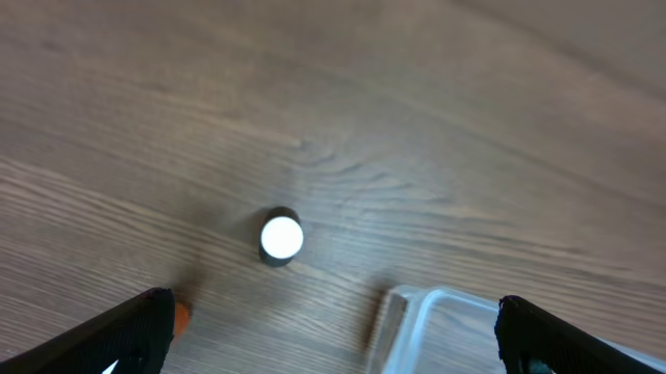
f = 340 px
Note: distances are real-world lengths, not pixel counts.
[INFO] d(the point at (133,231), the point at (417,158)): 308mm
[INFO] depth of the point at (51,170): 318mm
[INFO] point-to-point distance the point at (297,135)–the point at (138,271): 206mm
